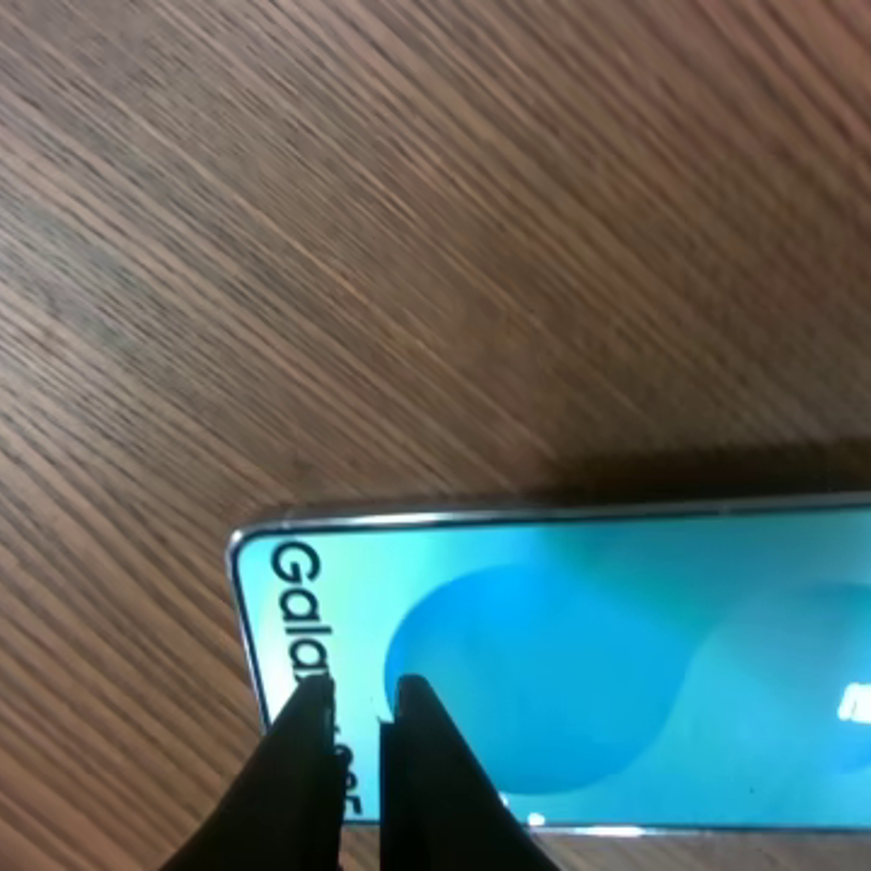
Prompt: How far away from the fingertips is the phone?
A. 4.3 centimetres
B. 8.5 centimetres
Response: B.

